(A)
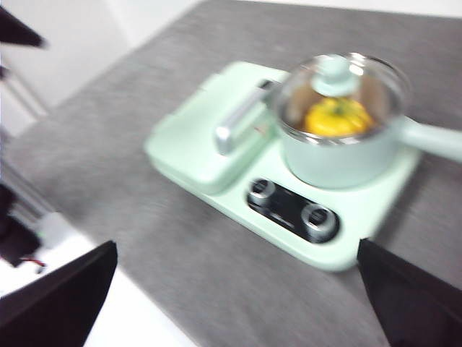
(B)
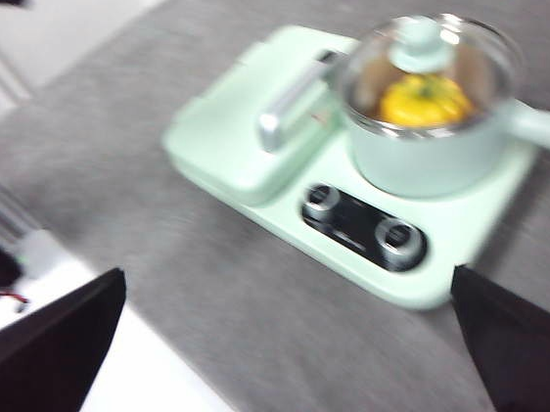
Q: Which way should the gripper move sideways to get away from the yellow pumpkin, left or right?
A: Left.
